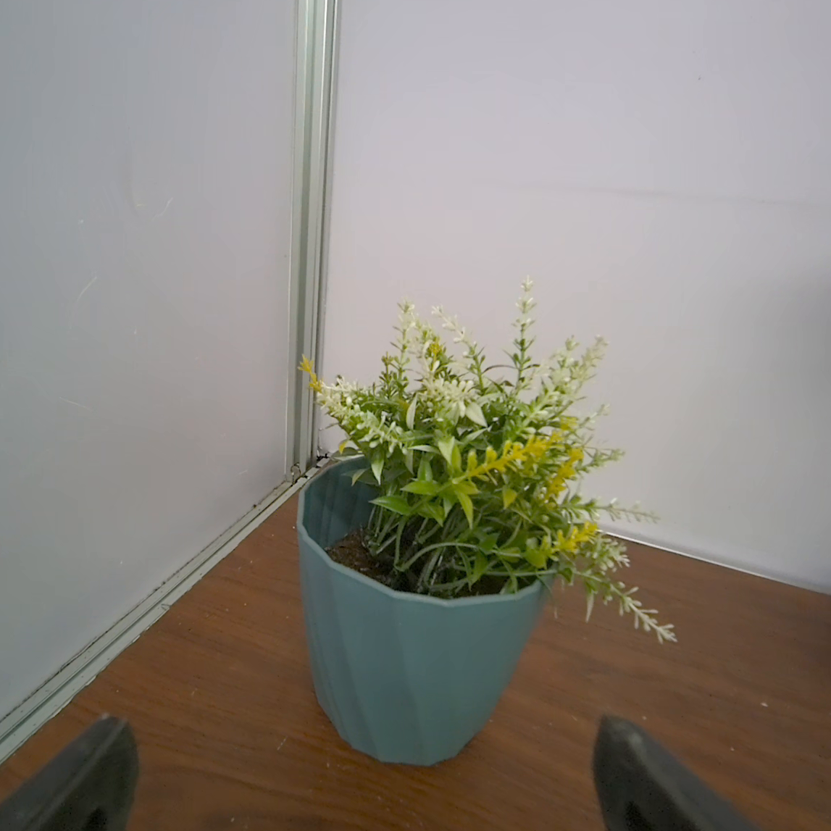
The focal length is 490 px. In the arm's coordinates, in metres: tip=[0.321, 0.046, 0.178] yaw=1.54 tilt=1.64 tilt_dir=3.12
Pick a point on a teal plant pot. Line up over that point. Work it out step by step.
Teal plant pot: pixel (411, 658)
Where the gripper would land: below the picture
Error right in the picture ~ 0.031 m
Error up in the picture ~ 0.094 m
Picture right, in the arm's axes = (cos(yaw), sin(yaw)) = (cos(1.54), sin(1.54)) = (0.031, 1.000)
Picture up, in the arm's axes = (-sin(yaw), cos(yaw)) = (-1.000, 0.031)
Move = error right * picture right + error up * picture up = 0.031 * (0.031, 1.000) + 0.094 * (-1.000, 0.031) = (-0.093, 0.034) m
New position = tip + move = (0.321, 0.046) + (-0.093, 0.034) = (0.228, 0.080) m
Length of the move = sqrt((-0.093)**2 + 0.034**2) = 0.099 m
Lined up before moving (within 0.02 m)? 0.099 >= 0.02, so no
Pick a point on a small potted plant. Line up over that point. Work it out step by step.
Small potted plant: pixel (445, 495)
Where the gripper would land: below the picture
Error right in the picture ~ 0.034 m
Error up in the picture ~ 0.099 m
Picture right, in the arm's axes = (cos(yaw), sin(yaw)) = (cos(1.54), sin(1.54)) = (0.031, 1.000)
Picture up, in the arm's axes = (-sin(yaw), cos(yaw)) = (-1.000, 0.031)
Move = error right * picture right + error up * picture up = 0.034 * (0.031, 1.000) + 0.099 * (-1.000, 0.031) = (-0.098, 0.037) m
New position = tip + move = (0.321, 0.046) + (-0.098, 0.037) = (0.223, 0.083) m
Length of the move = sqrt((-0.098)**2 + 0.037**2) = 0.105 m
Lined up before moving (within 0.02 m)? 0.105 >= 0.02, so no
